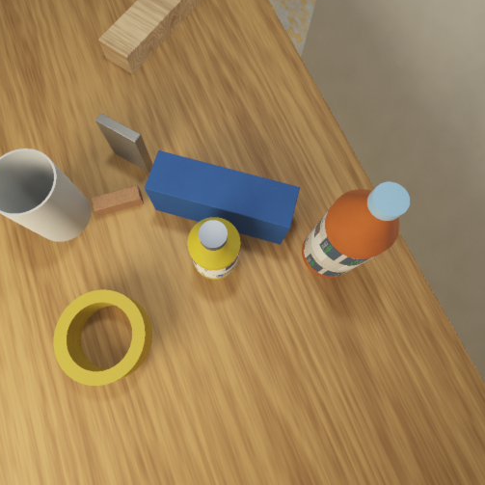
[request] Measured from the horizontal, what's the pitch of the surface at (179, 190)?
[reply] Approximately 0°.
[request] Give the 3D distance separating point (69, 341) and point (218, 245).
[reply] Approximately 22 cm.
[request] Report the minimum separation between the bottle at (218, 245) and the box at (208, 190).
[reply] Approximately 1 cm.
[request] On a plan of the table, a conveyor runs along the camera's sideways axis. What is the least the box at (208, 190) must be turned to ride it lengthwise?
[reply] Approximately 15°.
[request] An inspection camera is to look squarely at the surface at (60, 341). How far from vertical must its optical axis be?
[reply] Approximately 0°.
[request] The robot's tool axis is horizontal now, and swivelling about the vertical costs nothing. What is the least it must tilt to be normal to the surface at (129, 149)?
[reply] Approximately 0°.
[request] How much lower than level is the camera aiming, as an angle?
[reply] Approximately 76°.
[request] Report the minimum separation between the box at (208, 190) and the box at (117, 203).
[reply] Approximately 2 cm.
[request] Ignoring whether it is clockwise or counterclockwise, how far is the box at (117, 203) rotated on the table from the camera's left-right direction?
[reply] Approximately 17°.
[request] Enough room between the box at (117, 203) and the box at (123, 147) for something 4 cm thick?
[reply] No.
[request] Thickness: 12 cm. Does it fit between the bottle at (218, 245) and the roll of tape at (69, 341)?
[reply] No.
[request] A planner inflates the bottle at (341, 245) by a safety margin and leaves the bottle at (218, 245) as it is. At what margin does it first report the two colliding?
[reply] Approximately 9 cm.
